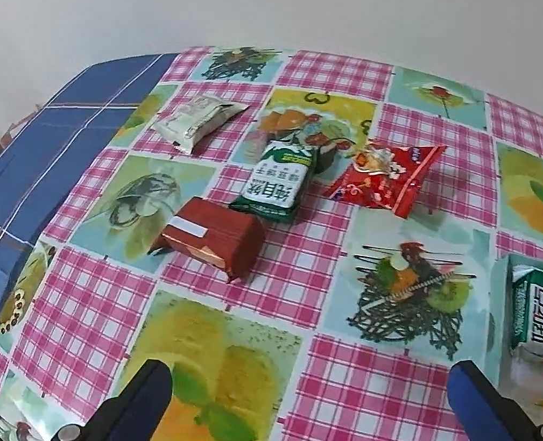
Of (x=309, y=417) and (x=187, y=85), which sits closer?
(x=309, y=417)

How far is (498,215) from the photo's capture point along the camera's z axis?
0.238 metres

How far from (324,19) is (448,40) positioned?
0.154 m

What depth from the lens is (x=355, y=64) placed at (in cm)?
37.0

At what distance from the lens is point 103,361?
0.683 ft

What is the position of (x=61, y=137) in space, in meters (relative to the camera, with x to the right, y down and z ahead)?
(-0.310, -0.131, 0.406)

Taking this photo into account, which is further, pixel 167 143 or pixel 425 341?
pixel 167 143

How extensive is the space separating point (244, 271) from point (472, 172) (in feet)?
0.732

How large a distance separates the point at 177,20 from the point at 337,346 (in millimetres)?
508

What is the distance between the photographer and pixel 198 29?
442 millimetres

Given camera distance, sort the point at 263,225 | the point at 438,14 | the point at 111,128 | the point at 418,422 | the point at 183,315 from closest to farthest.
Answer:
the point at 418,422 → the point at 183,315 → the point at 263,225 → the point at 438,14 → the point at 111,128

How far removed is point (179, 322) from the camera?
0.724 ft

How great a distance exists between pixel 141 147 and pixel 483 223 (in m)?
0.348

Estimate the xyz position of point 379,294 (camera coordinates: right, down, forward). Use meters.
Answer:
(0.075, 0.050, 0.216)

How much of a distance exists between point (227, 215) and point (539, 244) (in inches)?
10.38

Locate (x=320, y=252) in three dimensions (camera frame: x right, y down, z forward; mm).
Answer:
(36, 23, 241)

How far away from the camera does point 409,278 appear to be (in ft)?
0.724

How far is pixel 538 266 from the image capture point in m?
0.181

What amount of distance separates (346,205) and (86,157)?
0.311 metres

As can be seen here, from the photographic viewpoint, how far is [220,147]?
320mm

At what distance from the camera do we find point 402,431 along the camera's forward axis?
159mm

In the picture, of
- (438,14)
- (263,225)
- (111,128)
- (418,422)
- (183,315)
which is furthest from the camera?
(111,128)

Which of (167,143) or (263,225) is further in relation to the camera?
(167,143)
